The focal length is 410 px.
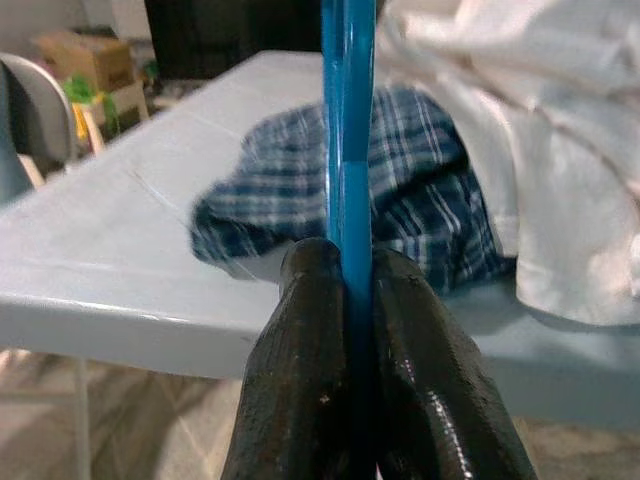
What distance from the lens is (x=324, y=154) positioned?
22.9cm

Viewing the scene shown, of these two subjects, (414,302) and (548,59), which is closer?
(414,302)

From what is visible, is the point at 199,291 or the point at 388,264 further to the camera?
the point at 199,291

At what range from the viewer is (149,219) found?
0.274 metres

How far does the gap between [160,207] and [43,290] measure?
9.6cm

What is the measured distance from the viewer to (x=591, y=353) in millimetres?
174

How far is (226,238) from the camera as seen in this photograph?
0.740 feet

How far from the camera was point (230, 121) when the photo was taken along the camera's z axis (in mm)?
455

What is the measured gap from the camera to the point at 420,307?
0.067 meters

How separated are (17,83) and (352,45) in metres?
0.965

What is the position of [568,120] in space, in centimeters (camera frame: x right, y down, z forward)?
(12.3, -6.0, 20.3)

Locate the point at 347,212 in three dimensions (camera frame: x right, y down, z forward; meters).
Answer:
(0.005, -0.005, 0.082)

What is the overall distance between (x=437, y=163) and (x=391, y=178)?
0.026 metres

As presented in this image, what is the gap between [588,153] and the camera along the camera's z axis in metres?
0.197

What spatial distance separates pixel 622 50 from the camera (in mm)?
198

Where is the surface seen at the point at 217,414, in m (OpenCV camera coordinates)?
(-0.251, 0.416, 0.959)

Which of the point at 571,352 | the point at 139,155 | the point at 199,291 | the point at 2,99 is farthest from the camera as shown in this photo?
the point at 2,99

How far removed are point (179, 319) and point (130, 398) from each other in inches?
37.64

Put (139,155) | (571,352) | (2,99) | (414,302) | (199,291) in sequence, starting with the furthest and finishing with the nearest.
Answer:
(2,99), (139,155), (199,291), (571,352), (414,302)

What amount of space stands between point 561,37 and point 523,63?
0.019m

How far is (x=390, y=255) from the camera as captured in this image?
8.4 cm

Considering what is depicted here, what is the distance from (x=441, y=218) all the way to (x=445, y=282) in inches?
1.19

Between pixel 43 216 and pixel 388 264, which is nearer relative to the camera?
pixel 388 264
